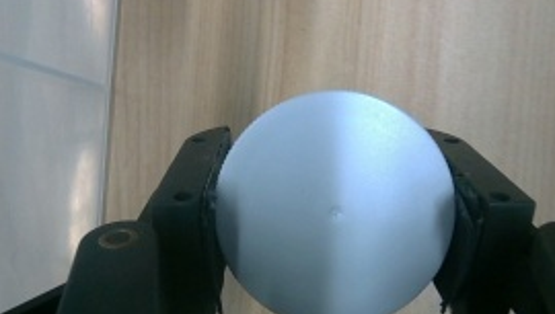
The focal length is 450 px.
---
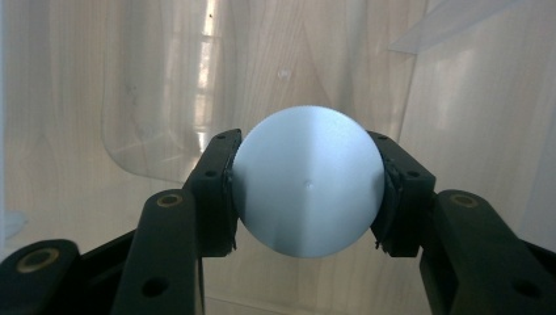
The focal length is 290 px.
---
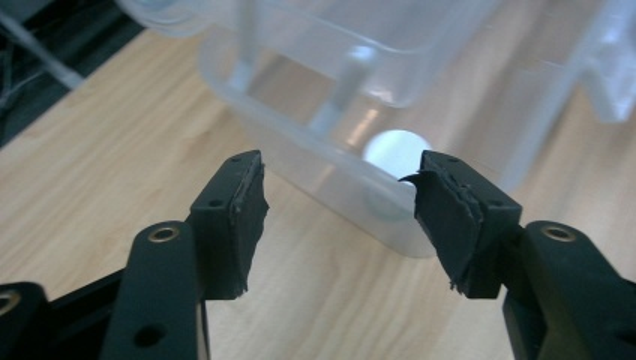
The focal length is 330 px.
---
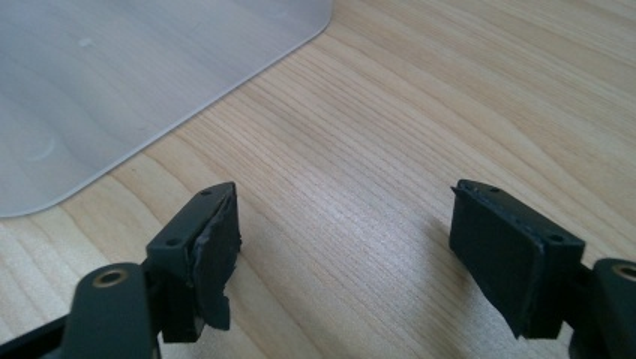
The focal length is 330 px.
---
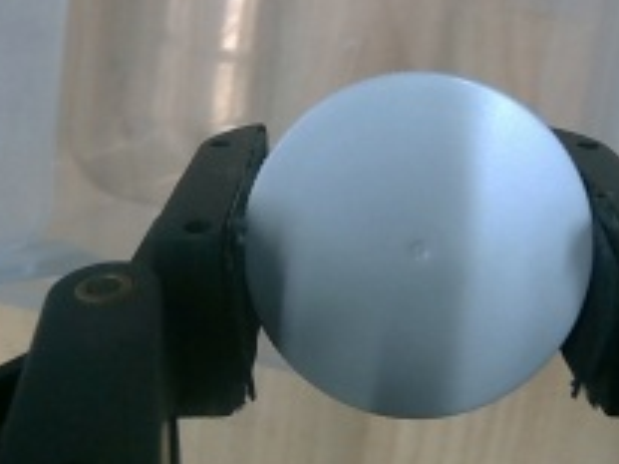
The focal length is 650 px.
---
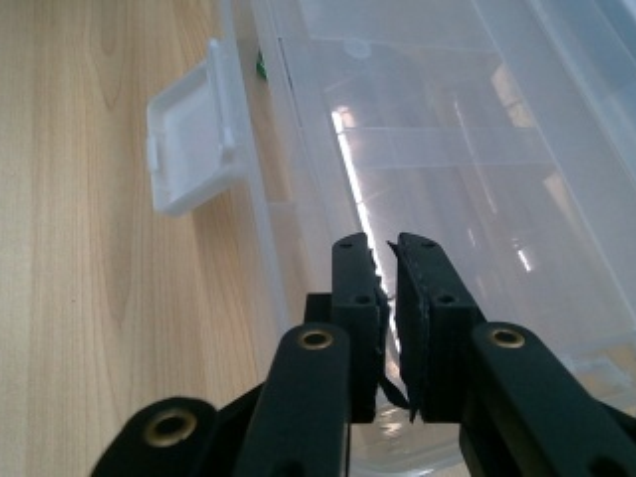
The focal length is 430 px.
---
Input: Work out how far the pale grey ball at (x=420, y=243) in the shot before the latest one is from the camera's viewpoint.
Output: 0.085 m or so.
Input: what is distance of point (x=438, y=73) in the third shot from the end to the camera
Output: Its depth is about 0.144 m.
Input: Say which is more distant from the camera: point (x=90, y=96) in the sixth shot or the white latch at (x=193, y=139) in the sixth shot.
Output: Point (x=90, y=96) in the sixth shot is the farther one.
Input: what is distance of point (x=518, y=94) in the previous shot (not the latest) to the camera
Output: Roughly 0.220 m.
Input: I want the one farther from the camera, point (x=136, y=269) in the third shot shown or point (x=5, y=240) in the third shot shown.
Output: I'd go with point (x=5, y=240) in the third shot shown.
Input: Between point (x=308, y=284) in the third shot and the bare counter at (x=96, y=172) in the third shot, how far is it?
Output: Around 0.221 m, point to point.
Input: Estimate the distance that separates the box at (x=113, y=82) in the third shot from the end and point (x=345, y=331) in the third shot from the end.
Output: Around 0.139 m.
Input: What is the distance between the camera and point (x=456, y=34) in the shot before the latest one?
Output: Depth: 0.220 m.
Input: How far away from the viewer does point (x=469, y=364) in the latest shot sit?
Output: 0.070 m, roughly.
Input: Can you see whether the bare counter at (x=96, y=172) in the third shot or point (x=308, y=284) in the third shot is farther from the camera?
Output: The bare counter at (x=96, y=172) in the third shot is more distant.
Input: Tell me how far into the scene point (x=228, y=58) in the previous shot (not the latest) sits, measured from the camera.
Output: Point (x=228, y=58) in the previous shot (not the latest) sits about 0.240 m away.
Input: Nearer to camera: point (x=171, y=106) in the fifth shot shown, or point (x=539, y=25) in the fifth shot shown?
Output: Point (x=539, y=25) in the fifth shot shown sits closer.
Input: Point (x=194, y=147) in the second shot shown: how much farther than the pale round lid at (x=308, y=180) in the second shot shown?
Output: My estimate is 0.086 m.
